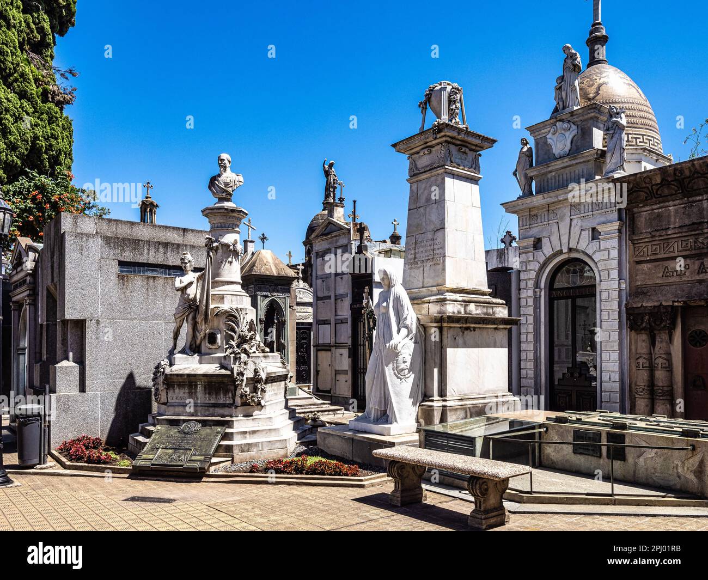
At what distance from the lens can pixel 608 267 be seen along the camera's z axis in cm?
1440

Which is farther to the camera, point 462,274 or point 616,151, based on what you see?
point 616,151

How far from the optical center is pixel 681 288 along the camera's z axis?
12.9m

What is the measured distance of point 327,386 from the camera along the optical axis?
22.3 m

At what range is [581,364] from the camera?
1523 cm

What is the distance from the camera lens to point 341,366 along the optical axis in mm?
21625

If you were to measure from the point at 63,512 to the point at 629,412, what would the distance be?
12.4m

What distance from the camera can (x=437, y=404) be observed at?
974 centimetres

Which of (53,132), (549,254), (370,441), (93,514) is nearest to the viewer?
(93,514)

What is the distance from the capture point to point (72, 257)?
13.0m

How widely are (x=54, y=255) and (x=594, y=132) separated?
14.7 m

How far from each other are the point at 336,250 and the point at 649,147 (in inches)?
451

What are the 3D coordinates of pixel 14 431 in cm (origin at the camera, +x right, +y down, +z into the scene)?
(-903, 376, 1488)

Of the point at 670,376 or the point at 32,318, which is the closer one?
the point at 670,376

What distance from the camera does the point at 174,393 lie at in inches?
434

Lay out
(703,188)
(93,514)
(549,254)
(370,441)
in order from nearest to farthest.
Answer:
(93,514) → (370,441) → (703,188) → (549,254)

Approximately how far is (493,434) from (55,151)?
2346 cm

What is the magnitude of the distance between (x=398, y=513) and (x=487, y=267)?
1322cm

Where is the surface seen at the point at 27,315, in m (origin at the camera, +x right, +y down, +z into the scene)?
(-9.94, 0.76, 17.00)

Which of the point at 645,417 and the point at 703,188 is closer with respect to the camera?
the point at 645,417

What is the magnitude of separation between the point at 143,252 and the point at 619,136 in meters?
12.6

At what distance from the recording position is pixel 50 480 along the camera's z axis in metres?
9.70

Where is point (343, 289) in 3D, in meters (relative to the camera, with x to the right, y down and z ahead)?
(-0.39, -0.02, 21.69)
